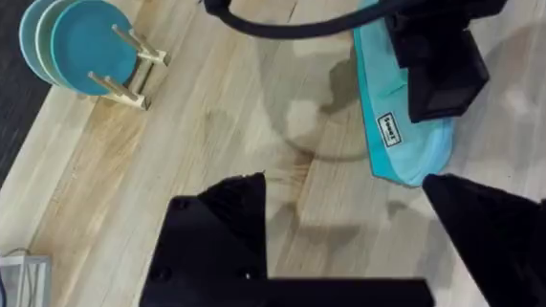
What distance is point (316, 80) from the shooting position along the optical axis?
431 mm

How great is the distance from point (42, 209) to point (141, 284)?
0.18m

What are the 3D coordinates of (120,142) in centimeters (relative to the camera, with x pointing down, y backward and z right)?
(-1.4, -46.5, -20.6)

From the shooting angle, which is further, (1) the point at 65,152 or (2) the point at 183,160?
(1) the point at 65,152

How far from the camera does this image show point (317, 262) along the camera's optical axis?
0.38 m

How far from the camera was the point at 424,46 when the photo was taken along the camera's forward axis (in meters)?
0.25

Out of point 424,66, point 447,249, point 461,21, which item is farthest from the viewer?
point 447,249

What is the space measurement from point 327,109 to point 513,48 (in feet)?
0.70

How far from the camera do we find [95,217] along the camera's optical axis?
1.455ft

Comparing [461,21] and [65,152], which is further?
[65,152]

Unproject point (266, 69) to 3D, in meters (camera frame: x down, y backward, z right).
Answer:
(-0.108, -0.449, -0.009)

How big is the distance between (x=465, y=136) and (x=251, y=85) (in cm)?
25.3

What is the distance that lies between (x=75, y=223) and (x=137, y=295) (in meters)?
0.13

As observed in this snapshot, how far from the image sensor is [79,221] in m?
0.45

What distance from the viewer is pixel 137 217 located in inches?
17.00

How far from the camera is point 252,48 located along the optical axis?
46.1cm

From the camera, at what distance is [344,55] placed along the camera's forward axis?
1.417 feet

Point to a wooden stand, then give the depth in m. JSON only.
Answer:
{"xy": [133, 95], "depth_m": 0.451}
